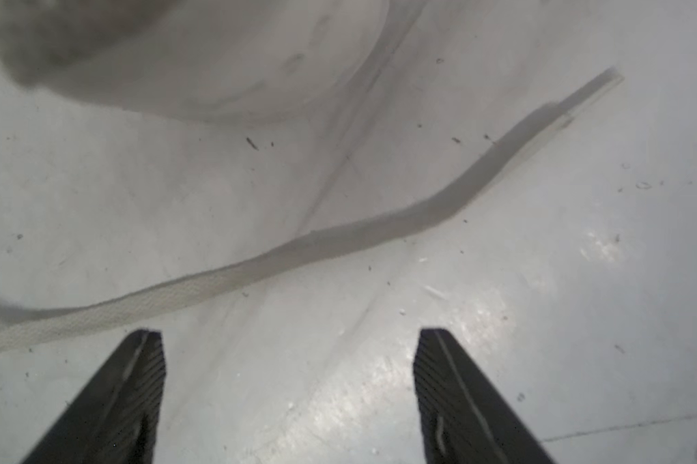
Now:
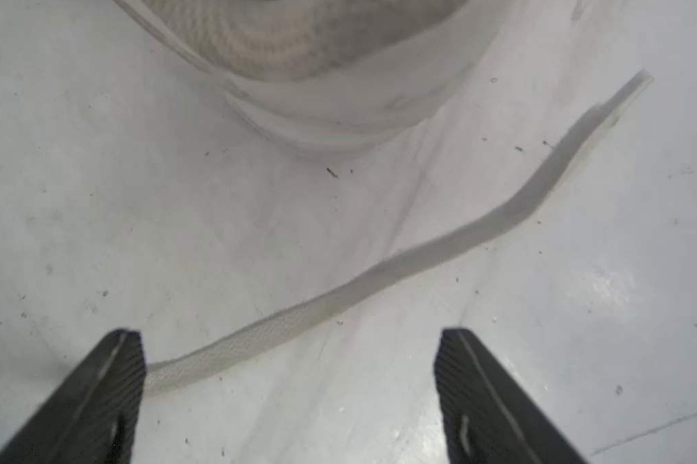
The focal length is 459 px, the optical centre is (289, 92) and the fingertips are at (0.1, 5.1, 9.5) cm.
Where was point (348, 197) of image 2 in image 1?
[266, 170]
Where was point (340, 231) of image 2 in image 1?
[254, 204]
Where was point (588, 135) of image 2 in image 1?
[533, 135]
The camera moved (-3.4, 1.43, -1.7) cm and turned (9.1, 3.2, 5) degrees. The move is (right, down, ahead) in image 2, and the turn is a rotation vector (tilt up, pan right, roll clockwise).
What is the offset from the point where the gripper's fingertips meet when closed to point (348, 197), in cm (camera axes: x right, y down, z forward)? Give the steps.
Match in image 1: (266, 170)
Lens distortion: small
With the camera's turn undone = (266, 170) rotated by (-9.1, -3.2, -5) degrees = (249, 251)
Parallax in x = 249 - 348 = -99 px
Pixels from centre = 249 - 289 = -40 px
Depth = (focal length * move right - pixels from centre * move ahead) / parallax = (459 * (-3.4) - (-40) * (-1.7)) / (-99) = (-1560.6 - 68) / (-99) = -1628.6 / (-99) = 16.5 cm
Right of the camera ≈ 2.1 cm
Down from the camera ≈ 3.5 cm
Offset = (right, down, depth) - fingertips = (2.1, 3.5, 16.5) - (0.1, 5.1, 9.5) = (2.0, -1.6, 7.0) cm
Between the fingers? no
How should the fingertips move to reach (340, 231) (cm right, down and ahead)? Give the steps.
Match in image 1: (254, 204)
Lens distortion: small
With the camera's turn undone = (254, 204) rotated by (-9.1, -3.2, -5) degrees = (239, 290)
Parallax in x = 239 - 340 = -101 px
Pixels from centre = 239 - 289 = -50 px
Depth = (focal length * move right - pixels from centre * move ahead) / parallax = (459 * (-3.4) - (-50) * (-1.7)) / (-101) = (-1560.6 - 85) / (-101) = -1645.6 / (-101) = 16.3 cm
Right of the camera ≈ 1.8 cm
Down from the camera ≈ 4.6 cm
Offset = (right, down, depth) - fingertips = (1.8, 4.6, 16.3) - (0.1, 5.1, 9.5) = (1.7, -0.5, 6.8) cm
Between the fingers? no
